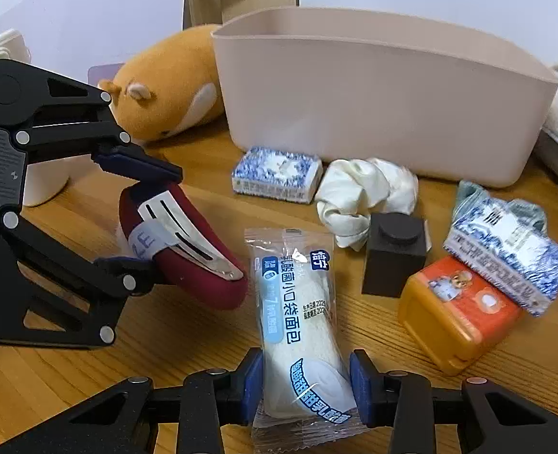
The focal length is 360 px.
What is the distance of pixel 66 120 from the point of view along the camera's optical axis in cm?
16.2

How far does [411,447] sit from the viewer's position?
0.182 feet

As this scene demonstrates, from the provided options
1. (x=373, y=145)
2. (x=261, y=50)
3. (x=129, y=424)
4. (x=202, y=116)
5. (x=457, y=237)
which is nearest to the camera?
(x=129, y=424)

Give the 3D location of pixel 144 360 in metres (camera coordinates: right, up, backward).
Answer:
(-0.077, -0.072, -0.182)

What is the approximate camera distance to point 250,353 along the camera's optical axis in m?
0.12

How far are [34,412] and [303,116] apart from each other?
0.918 ft

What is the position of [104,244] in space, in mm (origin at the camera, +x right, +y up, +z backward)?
(-137, -10, -258)

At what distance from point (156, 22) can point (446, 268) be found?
699mm

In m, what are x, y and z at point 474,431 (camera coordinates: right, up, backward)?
(0.044, -0.045, -0.062)

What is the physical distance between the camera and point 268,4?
0.52m

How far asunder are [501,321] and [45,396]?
0.26 meters

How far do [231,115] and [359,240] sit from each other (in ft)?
0.54

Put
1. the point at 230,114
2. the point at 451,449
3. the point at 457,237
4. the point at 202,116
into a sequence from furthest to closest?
the point at 202,116 → the point at 230,114 → the point at 457,237 → the point at 451,449

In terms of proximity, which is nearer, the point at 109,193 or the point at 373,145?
the point at 373,145

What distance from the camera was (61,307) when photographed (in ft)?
0.39

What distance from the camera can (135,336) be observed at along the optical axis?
0.19 m

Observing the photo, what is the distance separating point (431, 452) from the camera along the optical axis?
5.3cm

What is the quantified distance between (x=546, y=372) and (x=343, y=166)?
181 mm

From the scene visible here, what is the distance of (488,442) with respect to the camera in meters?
0.05

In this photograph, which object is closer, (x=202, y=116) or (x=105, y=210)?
(x=105, y=210)

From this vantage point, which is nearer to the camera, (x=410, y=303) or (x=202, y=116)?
(x=410, y=303)

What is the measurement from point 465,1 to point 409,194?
42.5cm

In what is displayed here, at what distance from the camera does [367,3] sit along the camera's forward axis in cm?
49.5
